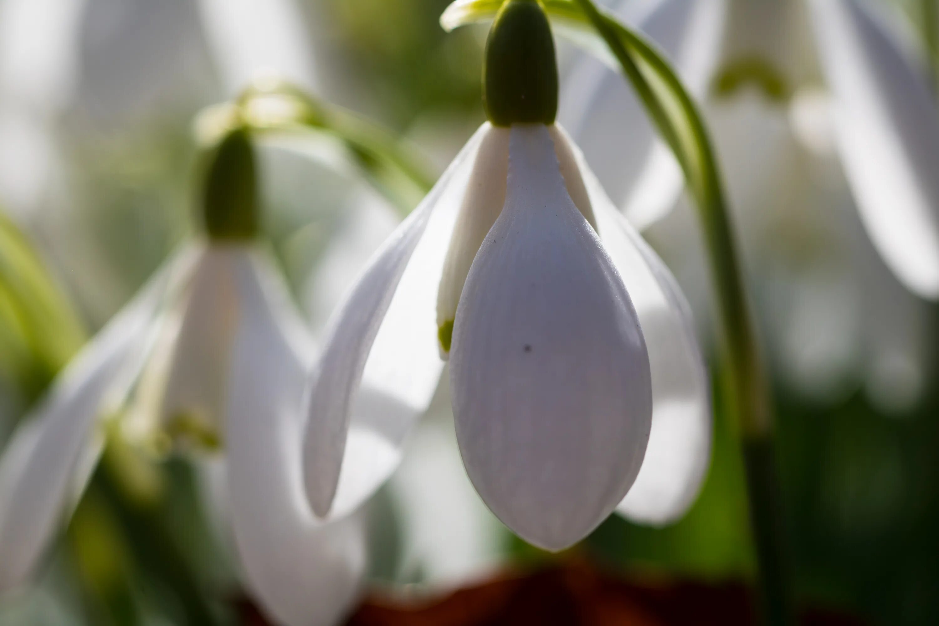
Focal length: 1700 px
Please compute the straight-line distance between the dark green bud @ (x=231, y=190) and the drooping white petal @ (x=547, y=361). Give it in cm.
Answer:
4
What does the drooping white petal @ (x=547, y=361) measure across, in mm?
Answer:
9
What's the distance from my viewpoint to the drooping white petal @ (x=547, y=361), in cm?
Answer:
8
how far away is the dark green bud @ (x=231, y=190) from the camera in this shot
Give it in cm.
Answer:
11
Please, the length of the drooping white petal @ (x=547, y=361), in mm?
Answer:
20
